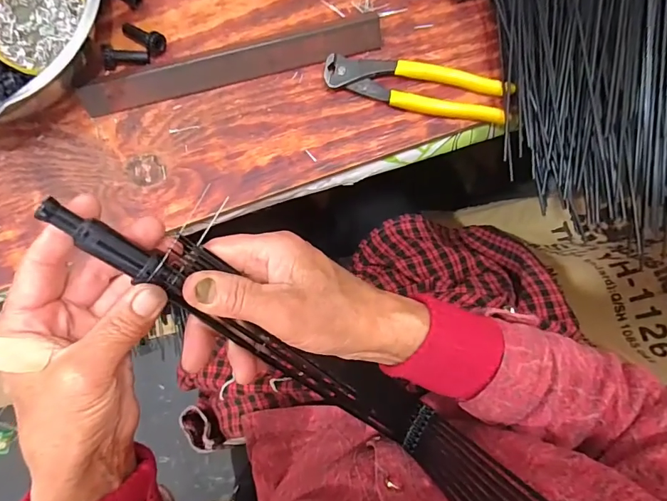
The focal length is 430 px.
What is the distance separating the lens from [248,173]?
385 millimetres

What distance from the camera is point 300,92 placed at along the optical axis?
1.280 feet

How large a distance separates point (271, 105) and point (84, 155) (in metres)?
0.17

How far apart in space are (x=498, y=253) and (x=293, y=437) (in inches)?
14.89

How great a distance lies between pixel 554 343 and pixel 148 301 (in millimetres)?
259

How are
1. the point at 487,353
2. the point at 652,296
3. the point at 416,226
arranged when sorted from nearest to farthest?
the point at 487,353 < the point at 416,226 < the point at 652,296

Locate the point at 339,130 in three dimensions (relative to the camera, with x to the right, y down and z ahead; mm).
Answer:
(5, -107, 385)

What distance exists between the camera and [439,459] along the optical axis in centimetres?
29.2

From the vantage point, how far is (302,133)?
0.39 m

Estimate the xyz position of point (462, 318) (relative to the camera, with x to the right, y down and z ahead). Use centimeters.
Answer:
(8.0, 4.3, 26.7)

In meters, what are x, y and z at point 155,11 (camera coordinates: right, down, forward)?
(-0.164, -0.220, 0.402)

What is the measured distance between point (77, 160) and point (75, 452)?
26.4 centimetres

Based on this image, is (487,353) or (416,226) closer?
(487,353)

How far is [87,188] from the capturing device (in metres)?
0.38

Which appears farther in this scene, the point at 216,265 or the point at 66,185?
the point at 66,185

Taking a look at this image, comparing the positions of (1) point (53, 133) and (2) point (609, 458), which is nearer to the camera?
(2) point (609, 458)

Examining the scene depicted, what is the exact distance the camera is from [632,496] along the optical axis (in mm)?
189

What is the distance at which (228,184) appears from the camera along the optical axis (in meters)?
0.38

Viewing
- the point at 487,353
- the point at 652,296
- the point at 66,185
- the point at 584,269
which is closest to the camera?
the point at 487,353

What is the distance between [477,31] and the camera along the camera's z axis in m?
0.39

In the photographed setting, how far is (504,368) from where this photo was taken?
0.27m

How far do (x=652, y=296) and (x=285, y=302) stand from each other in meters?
0.66

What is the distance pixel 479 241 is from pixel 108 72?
0.52 m
